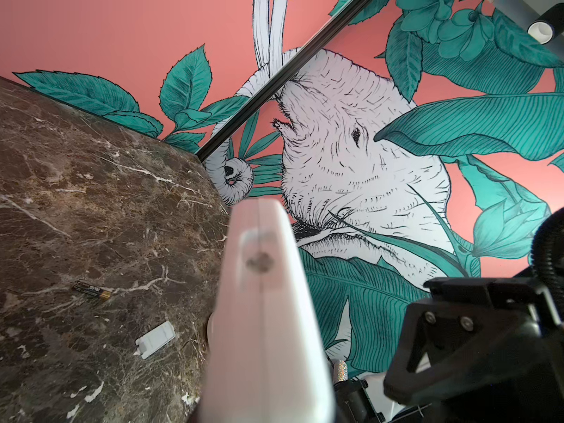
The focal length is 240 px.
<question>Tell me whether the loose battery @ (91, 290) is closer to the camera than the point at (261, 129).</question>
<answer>Yes</answer>
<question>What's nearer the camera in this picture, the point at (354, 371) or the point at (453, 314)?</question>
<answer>point at (453, 314)</answer>
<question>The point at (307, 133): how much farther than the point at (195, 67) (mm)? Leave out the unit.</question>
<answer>213</answer>
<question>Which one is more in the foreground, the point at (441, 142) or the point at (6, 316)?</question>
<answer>point at (6, 316)</answer>
